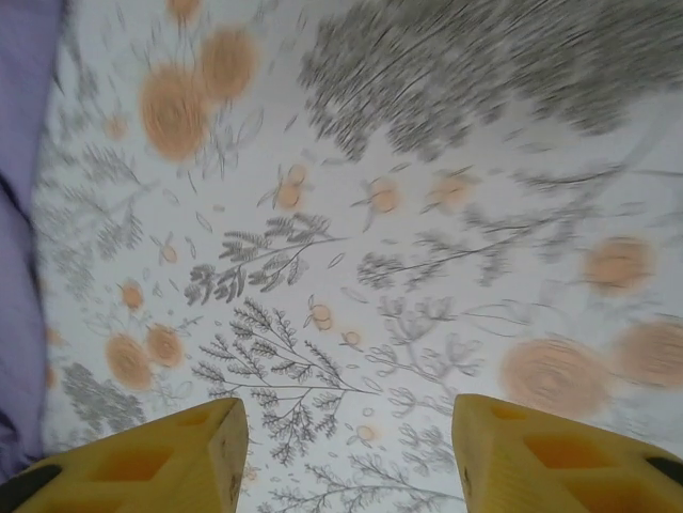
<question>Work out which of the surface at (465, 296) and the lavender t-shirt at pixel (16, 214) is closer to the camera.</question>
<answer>surface at (465, 296)</answer>
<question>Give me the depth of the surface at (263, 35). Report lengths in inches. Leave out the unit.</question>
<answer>7.2</answer>
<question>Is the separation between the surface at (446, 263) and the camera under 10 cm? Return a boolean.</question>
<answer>False</answer>
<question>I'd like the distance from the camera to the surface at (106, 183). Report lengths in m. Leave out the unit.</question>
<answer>0.246</answer>
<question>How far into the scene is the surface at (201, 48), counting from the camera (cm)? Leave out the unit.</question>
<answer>19.7</answer>
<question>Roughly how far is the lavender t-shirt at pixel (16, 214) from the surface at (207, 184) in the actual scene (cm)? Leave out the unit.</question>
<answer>16.7</answer>
